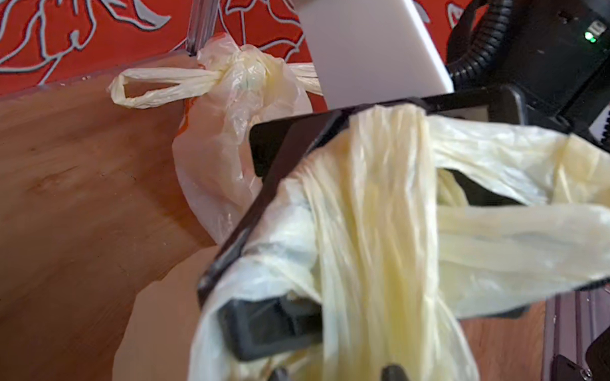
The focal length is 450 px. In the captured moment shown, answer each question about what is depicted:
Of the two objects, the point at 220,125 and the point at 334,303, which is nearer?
the point at 334,303

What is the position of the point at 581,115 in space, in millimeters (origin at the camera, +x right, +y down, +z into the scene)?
(125, -32, 191)

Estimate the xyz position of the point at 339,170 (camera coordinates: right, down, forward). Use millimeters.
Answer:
(10, -6, 123)

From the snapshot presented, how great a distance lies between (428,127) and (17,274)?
0.42 metres

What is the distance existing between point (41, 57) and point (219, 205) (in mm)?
356

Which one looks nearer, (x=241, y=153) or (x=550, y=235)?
(x=550, y=235)

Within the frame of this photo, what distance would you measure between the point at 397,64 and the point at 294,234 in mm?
74

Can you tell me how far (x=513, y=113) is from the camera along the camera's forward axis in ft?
0.48

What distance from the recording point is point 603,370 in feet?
1.36

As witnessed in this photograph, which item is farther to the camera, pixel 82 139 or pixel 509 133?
pixel 82 139

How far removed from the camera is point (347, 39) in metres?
0.16

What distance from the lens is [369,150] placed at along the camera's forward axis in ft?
0.40

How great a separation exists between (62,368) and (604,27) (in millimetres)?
419

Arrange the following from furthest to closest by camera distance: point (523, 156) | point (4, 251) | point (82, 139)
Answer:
1. point (82, 139)
2. point (4, 251)
3. point (523, 156)

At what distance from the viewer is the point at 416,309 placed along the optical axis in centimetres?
10.4

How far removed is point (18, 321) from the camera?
15.52 inches

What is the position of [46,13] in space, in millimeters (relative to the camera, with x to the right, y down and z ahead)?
(-343, -224, 598)

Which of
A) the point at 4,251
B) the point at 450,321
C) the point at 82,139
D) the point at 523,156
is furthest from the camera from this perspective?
the point at 82,139

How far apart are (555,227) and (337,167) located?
62 millimetres

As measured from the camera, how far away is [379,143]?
0.398 ft

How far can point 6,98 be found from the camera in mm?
590

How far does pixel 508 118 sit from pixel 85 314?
39.1 centimetres

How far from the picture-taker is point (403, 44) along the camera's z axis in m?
0.15
